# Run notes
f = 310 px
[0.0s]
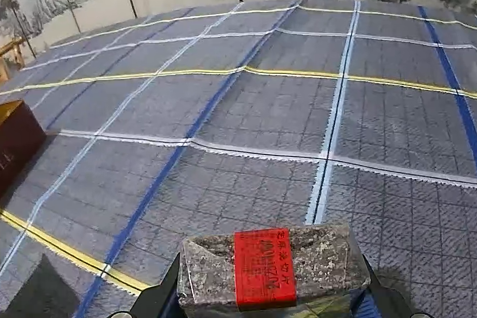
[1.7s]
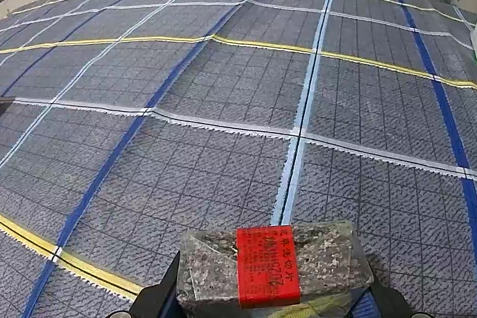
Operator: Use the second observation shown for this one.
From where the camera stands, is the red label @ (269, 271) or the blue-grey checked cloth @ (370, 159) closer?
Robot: red label
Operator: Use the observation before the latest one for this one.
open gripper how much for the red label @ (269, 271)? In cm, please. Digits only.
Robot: 1.8
